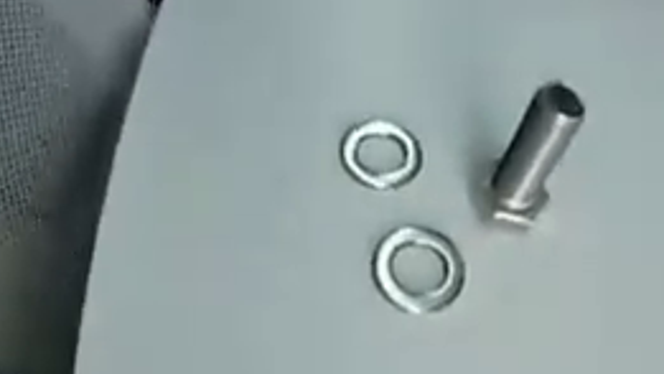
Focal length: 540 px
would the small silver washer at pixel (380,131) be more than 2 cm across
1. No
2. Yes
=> 2. Yes
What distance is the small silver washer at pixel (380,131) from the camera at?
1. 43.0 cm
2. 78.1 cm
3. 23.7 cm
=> 3. 23.7 cm
